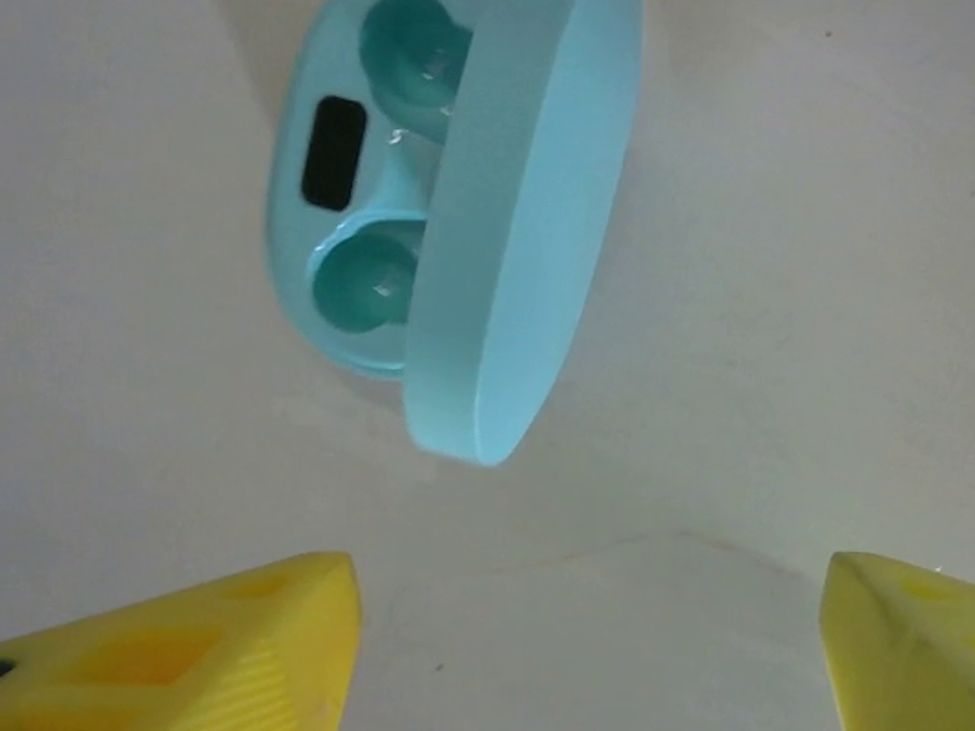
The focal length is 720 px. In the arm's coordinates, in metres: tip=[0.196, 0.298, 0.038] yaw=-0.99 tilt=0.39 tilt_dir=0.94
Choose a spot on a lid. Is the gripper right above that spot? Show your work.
Lid: pixel (541, 123)
Where the gripper would land: (612, 522)
Gap right in the picture ~ -0.001 m
Gap up in the picture ~ 0.055 m
Picture right, in the arm's axes = (cos(yaw), sin(yaw)) = (cos(-0.99), sin(-0.99)) = (0.549, -0.836)
Picture up, in the arm's axes = (-sin(yaw), cos(yaw)) = (0.836, 0.549)
Move = gap right * picture right + gap up * picture up = -0.001 * (0.549, -0.836) + 0.055 * (0.836, 0.549) = (0.045, 0.031) m
Target = tip + move = (0.196, 0.298) + (0.045, 0.031) = (0.241, 0.329) m
Distance to move = sqrt(0.045**2 + 0.031**2) = 0.055 m
Lined up (within 0.02 m)? 0.055 >= 0.02, so no
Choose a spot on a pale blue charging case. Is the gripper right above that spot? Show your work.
Pale blue charging case: pixel (451, 141)
Where the gripper would land: (612, 522)
Gap right in the picture ~ -0.009 m
Gap up in the picture ~ 0.054 m
Picture right, in the arm's axes = (cos(yaw), sin(yaw)) = (cos(-0.99), sin(-0.99)) = (0.549, -0.836)
Picture up, in the arm's axes = (-sin(yaw), cos(yaw)) = (0.836, 0.549)
Move = gap right * picture right + gap up * picture up = -0.009 * (0.549, -0.836) + 0.054 * (0.836, 0.549) = (0.040, 0.037) m
Target = tip + move = (0.196, 0.298) + (0.040, 0.037) = (0.236, 0.335) m
Distance to move = sqrt(0.040**2 + 0.037**2) = 0.054 m
Lined up (within 0.02 m)? 0.054 >= 0.02, so no
